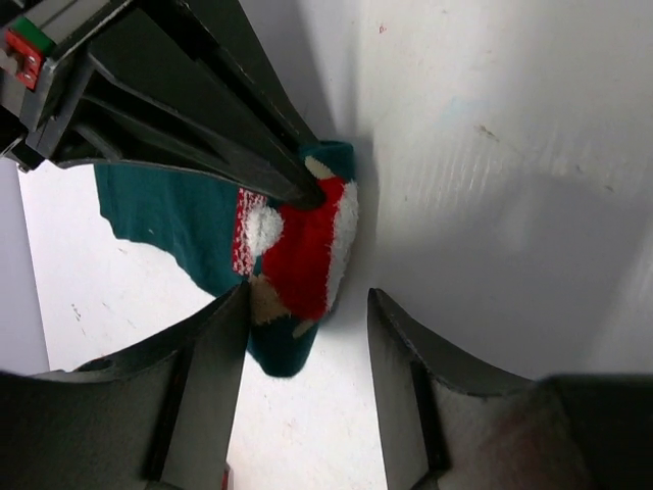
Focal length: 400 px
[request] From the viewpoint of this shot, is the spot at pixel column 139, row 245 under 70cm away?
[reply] Yes.
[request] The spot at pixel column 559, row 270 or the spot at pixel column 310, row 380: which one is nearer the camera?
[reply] The spot at pixel column 559, row 270.
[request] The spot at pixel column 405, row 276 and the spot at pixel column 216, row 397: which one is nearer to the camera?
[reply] The spot at pixel column 216, row 397.
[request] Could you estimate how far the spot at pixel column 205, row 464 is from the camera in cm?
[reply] Approx. 9.5cm.
